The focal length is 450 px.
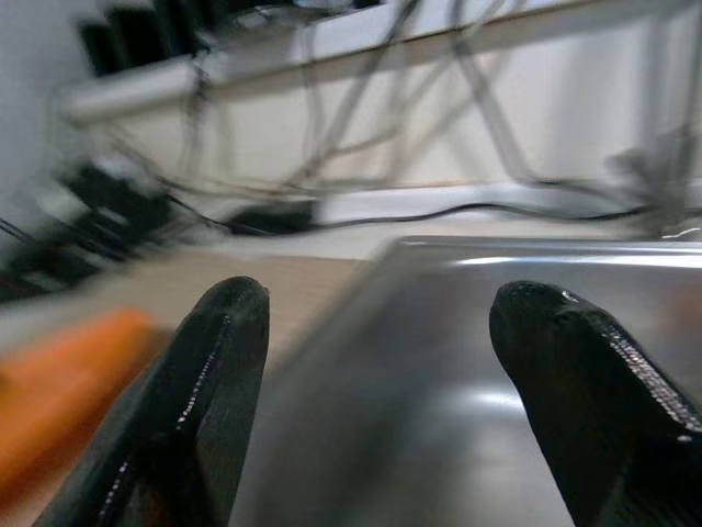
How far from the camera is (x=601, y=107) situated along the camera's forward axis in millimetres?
410

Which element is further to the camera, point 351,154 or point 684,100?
point 351,154

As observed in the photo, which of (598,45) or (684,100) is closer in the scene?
(684,100)

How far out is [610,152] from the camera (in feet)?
1.388

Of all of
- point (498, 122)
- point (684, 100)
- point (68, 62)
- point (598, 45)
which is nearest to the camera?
point (684, 100)

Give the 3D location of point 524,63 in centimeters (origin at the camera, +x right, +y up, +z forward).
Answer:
(16.6, 18.8, 42.2)

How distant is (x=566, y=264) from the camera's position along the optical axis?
38.4 centimetres

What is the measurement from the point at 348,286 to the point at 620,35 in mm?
324

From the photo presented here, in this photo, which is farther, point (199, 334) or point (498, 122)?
point (498, 122)

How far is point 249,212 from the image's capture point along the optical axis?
0.598m

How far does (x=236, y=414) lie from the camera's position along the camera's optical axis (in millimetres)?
73

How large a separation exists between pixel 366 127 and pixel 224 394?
48.8 cm

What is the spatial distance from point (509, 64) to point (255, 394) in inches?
17.26

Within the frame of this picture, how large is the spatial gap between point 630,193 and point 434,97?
213mm

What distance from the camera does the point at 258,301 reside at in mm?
94

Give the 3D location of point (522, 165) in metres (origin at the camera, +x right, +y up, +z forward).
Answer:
(0.180, 0.099, 0.465)

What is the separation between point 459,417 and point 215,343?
0.425 meters

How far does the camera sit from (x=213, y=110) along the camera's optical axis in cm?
61.9

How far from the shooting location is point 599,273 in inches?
14.62

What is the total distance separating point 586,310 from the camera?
7.6 centimetres

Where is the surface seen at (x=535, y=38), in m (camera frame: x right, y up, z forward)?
(0.171, 0.205, 0.409)

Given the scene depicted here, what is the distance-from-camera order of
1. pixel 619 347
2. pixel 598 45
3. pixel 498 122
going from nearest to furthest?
pixel 619 347, pixel 598 45, pixel 498 122

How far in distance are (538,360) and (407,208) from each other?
0.460 meters
